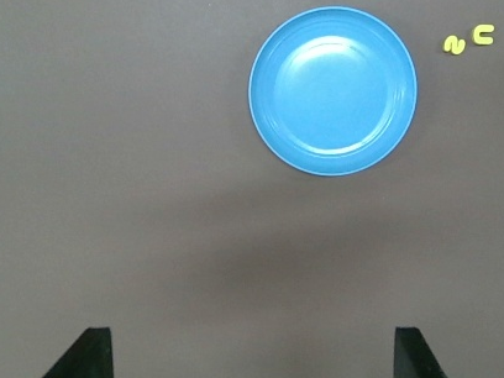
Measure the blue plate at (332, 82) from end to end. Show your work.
True span: about 19.8 cm
Edges: (248, 90), (416, 90)
Apparent span = 416 - 248 = 168 px
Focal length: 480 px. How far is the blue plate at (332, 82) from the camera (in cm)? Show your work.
Depth = focal length * true span / apparent span = 480 * 19.8 / 168 = 56.6 cm
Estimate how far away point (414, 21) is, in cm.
57.4
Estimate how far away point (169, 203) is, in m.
0.61
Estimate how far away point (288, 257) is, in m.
0.62
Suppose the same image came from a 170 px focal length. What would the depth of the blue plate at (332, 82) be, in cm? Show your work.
Depth = focal length * true span / apparent span = 170 * 19.8 / 168 = 20.0 cm
